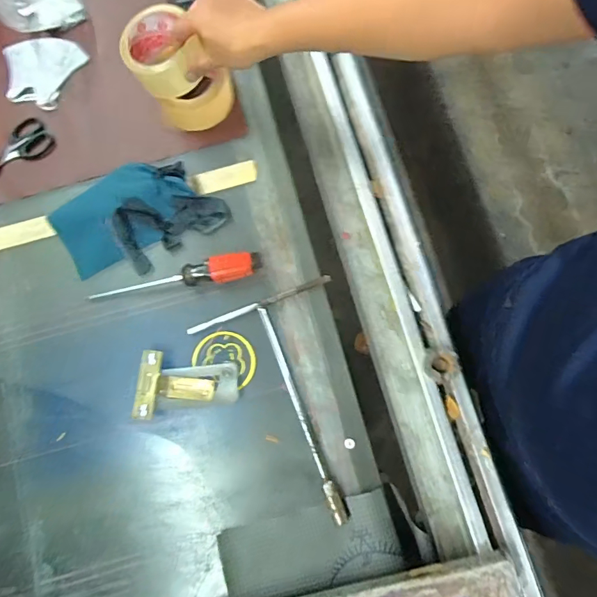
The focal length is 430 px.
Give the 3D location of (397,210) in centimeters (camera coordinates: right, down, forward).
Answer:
(13.3, -11.9, 57.5)

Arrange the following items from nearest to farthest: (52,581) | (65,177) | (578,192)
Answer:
(52,581) < (65,177) < (578,192)

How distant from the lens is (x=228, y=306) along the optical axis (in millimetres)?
564

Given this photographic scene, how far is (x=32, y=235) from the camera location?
59.6 centimetres

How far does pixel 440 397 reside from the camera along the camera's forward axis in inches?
20.29

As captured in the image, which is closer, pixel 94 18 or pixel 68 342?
pixel 68 342

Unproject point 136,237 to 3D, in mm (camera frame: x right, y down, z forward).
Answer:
(-222, -83, 584)

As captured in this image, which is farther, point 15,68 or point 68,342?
point 15,68

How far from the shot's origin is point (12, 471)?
53.2 centimetres

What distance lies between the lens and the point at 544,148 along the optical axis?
144.2 cm

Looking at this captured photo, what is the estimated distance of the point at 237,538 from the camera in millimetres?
510

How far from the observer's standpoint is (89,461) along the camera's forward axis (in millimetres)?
525

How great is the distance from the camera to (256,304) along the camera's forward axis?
55.9 cm

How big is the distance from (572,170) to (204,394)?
58.14 inches

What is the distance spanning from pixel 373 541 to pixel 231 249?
405mm

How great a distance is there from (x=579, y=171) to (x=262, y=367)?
1414 mm

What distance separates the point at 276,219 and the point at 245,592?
465 mm

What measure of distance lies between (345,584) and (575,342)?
37.6 centimetres

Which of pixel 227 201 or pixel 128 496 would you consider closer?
pixel 128 496

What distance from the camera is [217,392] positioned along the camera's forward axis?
1.757 feet

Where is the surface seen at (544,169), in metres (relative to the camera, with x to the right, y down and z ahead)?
(0.833, -0.435, 1.444)

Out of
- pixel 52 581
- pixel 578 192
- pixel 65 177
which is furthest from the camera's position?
pixel 578 192

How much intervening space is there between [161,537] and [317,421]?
0.759ft
